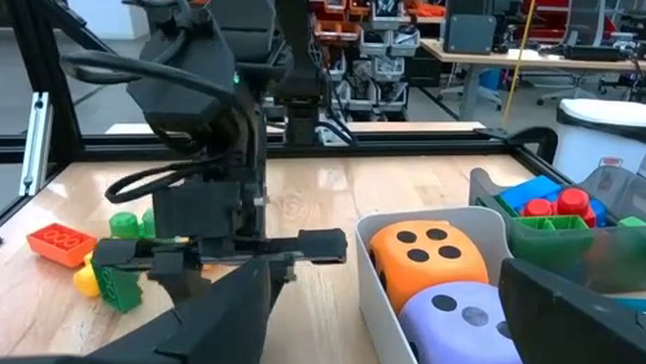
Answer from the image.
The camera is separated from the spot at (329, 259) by 0.30 metres.
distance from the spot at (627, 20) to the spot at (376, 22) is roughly 2.25 metres
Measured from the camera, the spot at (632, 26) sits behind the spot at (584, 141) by 1.04 metres.
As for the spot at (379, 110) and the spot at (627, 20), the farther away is the spot at (627, 20).
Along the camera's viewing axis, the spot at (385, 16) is 2.14 metres out.
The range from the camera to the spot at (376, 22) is 2.14 metres.
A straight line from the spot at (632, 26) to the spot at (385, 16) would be 2.10 metres long.
